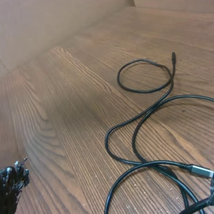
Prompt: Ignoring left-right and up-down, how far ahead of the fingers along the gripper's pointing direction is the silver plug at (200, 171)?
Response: Looks like 0.114 m.

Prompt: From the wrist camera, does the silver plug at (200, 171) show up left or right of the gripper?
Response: Pretty sure it's right.

